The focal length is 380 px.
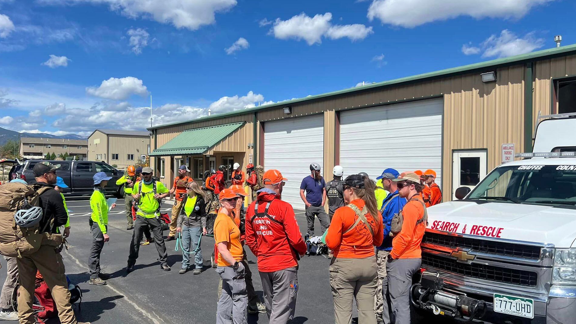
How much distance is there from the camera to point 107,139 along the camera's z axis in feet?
204

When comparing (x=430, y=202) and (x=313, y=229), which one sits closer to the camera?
(x=430, y=202)

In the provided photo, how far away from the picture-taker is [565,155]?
513 centimetres

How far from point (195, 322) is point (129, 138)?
65.0m

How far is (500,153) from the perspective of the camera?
9.58 m

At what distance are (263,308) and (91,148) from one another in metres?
73.2

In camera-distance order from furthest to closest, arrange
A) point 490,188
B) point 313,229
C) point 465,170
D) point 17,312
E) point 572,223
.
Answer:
point 465,170
point 313,229
point 490,188
point 17,312
point 572,223

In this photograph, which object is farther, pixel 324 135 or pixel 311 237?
pixel 324 135

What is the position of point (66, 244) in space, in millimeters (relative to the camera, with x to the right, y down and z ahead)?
(-3007, 1119, 5138)

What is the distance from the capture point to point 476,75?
10.2 metres

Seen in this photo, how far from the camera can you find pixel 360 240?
11.5ft

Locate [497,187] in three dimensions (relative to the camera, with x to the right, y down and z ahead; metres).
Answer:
(2.89, 0.35, 5.21)

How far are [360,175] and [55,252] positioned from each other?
3529mm

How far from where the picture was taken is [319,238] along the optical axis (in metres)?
3.89

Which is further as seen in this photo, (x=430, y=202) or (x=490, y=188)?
(x=430, y=202)

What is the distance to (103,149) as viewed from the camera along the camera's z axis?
63282mm

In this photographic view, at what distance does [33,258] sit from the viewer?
13.5 ft

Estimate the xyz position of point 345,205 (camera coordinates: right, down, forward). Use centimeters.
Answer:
(59, 44, 388)

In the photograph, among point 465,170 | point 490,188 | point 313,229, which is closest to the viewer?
point 490,188

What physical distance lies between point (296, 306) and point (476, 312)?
8.01 feet

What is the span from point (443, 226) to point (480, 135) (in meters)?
6.99

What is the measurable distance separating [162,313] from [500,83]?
9476 mm

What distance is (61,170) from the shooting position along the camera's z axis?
20.6m
